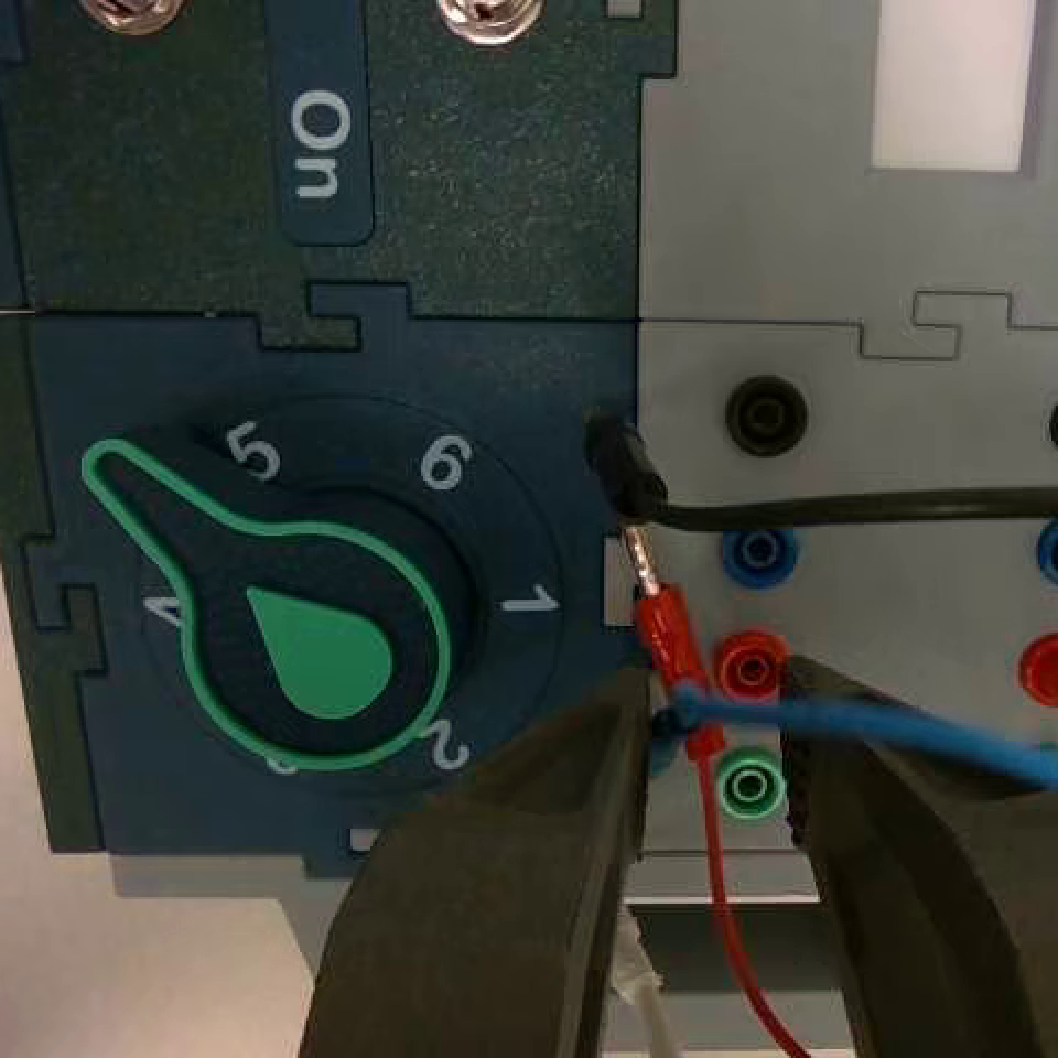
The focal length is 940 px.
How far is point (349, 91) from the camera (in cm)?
14.4
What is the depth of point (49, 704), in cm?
16.6
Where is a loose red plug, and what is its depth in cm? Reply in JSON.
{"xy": [666, 635], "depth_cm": 16.1}
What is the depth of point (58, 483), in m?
0.156
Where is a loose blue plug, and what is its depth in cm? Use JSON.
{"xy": [673, 724], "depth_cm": 16.7}
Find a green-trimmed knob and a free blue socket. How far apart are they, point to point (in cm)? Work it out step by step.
Green-trimmed knob: pixel (318, 649), depth ≈ 14.4 cm
Free blue socket: pixel (757, 554), depth ≈ 16.4 cm
Difference across the image ≈ 7.1 cm
Depth difference = 16.4 - 14.4 = 2.0 cm
Straight-line distance = √(difference across the image² + depth difference²) = √(7.1² + 2.0²) = 7.4 cm
